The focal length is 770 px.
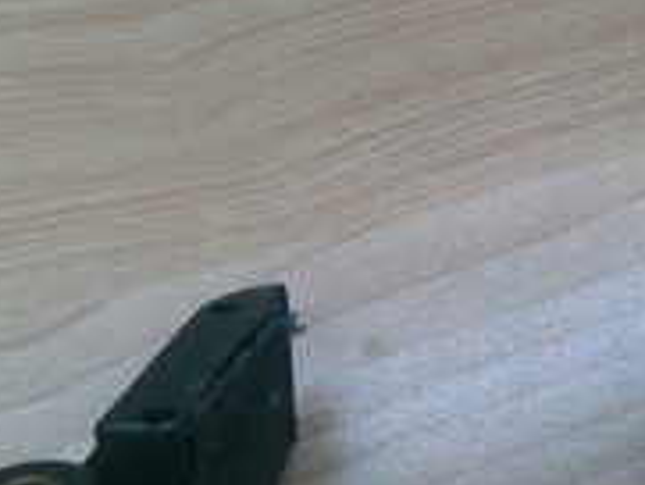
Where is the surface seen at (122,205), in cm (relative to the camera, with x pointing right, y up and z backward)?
(-3.2, 0.6, -13.5)

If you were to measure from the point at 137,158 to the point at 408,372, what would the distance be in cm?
6.2

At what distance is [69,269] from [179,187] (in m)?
0.022

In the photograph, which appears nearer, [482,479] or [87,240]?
[482,479]

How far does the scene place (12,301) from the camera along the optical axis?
0.127 m

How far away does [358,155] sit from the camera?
0.442 ft

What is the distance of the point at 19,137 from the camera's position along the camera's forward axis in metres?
0.146

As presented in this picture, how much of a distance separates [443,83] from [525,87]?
1.5 centimetres

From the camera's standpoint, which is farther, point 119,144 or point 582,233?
point 119,144

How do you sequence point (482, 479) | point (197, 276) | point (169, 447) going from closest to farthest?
1. point (169, 447)
2. point (482, 479)
3. point (197, 276)

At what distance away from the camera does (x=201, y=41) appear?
6.10 inches

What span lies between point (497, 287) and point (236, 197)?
0.046 meters

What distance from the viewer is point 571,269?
0.382 feet

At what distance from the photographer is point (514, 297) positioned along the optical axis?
11.5 centimetres

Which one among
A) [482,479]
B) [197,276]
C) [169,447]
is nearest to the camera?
[169,447]

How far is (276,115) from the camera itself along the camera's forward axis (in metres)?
0.142

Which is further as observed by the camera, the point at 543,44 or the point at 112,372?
the point at 543,44

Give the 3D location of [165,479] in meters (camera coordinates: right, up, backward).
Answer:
(-0.013, -0.020, -0.066)

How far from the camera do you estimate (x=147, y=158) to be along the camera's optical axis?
0.140 m

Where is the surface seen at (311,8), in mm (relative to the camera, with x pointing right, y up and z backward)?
(-1, 45, -157)

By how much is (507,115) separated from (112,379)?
7.9 centimetres

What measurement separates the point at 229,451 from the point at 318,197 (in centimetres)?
6.4

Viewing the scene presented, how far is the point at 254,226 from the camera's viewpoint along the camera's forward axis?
0.129m
